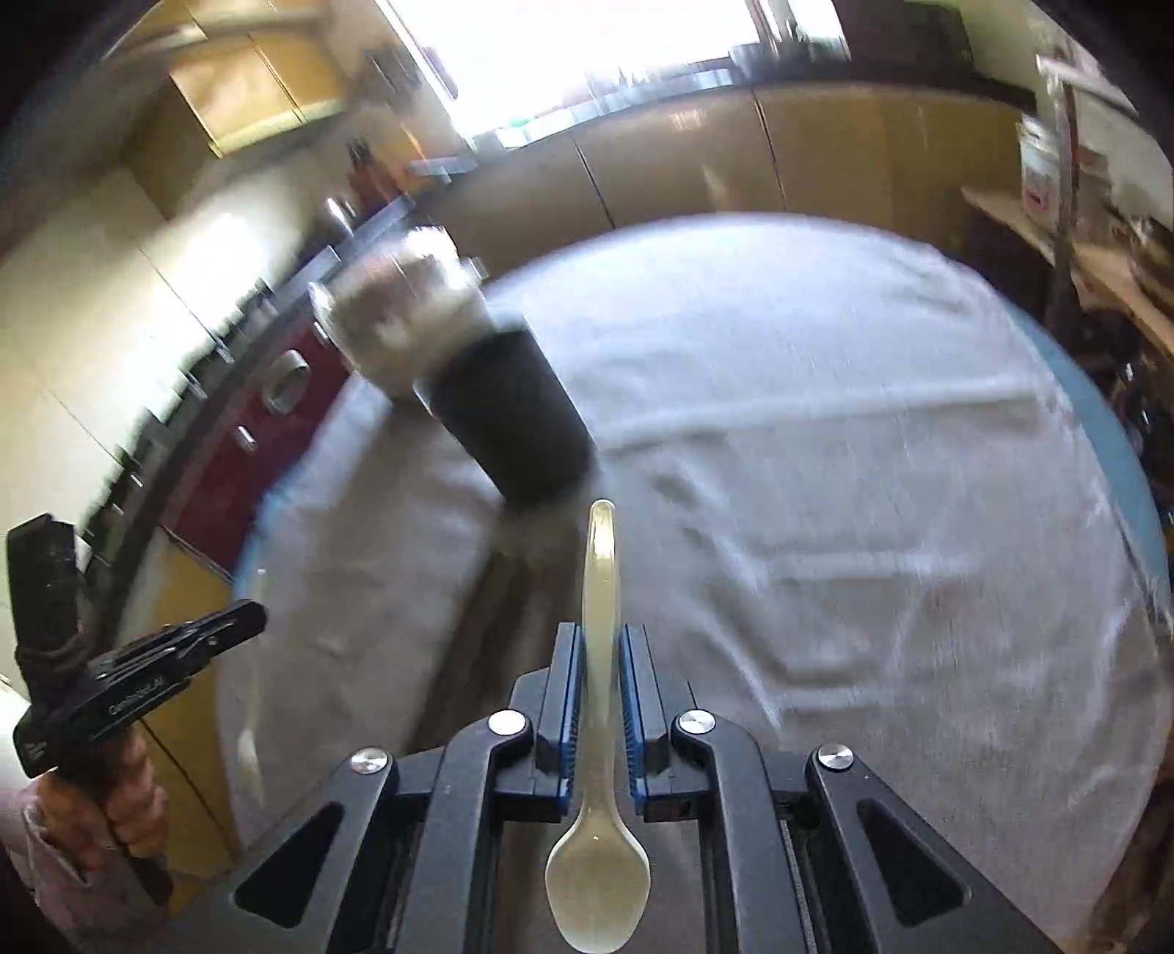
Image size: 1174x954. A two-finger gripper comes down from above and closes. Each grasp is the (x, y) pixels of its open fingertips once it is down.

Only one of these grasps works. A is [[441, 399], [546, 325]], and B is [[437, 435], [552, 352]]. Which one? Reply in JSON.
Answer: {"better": "B", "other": "slips"}

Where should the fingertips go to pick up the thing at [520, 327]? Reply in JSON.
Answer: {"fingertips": [[437, 436], [554, 353]]}

